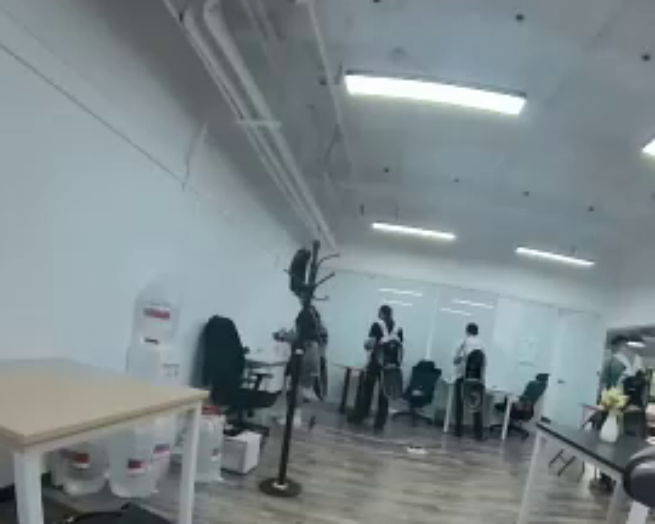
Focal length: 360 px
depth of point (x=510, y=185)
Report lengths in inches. Point (x=510, y=185) sits about 202.6 inches away.
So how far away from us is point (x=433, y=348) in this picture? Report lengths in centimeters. I'd say 547.6 centimeters.
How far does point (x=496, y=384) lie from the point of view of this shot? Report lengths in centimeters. The depth is 512.3 centimeters.
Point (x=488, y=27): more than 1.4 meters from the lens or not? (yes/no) yes
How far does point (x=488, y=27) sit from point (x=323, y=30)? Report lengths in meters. They're about 1.349 meters apart.
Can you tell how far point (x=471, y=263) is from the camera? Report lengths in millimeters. Roughly 5798 millimeters from the viewpoint.
